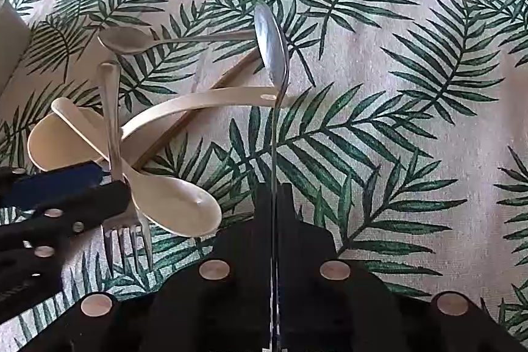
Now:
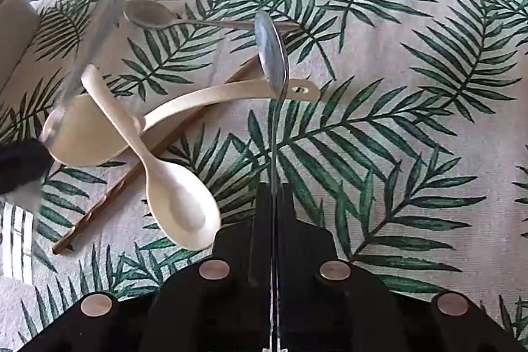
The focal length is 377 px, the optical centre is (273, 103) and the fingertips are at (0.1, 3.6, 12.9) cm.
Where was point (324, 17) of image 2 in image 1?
[305, 24]
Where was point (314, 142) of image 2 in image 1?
[294, 149]
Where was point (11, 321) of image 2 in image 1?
[7, 328]
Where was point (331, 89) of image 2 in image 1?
[311, 96]
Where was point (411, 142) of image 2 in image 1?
[390, 146]
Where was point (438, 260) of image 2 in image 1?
[417, 264]
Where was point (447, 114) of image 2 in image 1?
[427, 117]
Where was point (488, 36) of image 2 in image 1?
[470, 37]
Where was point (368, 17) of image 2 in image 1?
[348, 23]
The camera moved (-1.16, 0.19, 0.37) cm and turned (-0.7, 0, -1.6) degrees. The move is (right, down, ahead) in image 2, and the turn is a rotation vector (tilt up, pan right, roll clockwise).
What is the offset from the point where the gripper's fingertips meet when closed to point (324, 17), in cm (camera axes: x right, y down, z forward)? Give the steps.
In image 1: (305, 24)
Lens distortion: small
Without the rotation = (305, 24) rotated by (0.7, 0, 1.6) degrees = (307, 20)
Parallax in x = 307 - 324 = -17 px
Pixels from centre = 307 - 273 = 34 px
Depth = (focal length · move right - pixels from centre · move ahead) / parallax = (377 · (-1.16) - 34 · 0.37) / (-17) = (-437.32 - 12.58) / (-17) = -449.9 / (-17) = 26.5 cm
Right of the camera ≈ 3.7 cm
Down from the camera ≈ -6.2 cm
From the fingertips = (right, down, depth) - fingertips = (3.7, -6.2, 26.5) - (0.1, 3.6, 12.9) = (3.6, -9.8, 13.6) cm
Would the fingertips close on that exact spot? no
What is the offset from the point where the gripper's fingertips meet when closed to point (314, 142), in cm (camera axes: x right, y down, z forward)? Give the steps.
In image 1: (294, 149)
Lens distortion: small
Without the rotation = (294, 149) rotated by (0.7, 0, 1.6) degrees = (293, 145)
Parallax in x = 293 - 314 = -21 px
Pixels from centre = 293 - 273 = 20 px
Depth = (focal length · move right - pixels from centre · move ahead) / parallax = (377 · (-1.16) - 20 · 0.37) / (-21) = (-437.32 - 7.4) / (-21) = -444.72 / (-21) = 21.2 cm
Right of the camera = (x - centre x) · depth / focal length = (314 - 273) · 21.2 / 377 = 2.3 cm
Down from the camera = (y - centre y) · depth / focal length = (142 - 103) · 21.2 / 377 = 2.2 cm
From the fingertips = (right, down, depth) - fingertips = (2.3, 2.2, 21.2) - (0.1, 3.6, 12.9) = (2.2, -1.4, 8.3) cm
Would the fingertips close on that exact spot? no
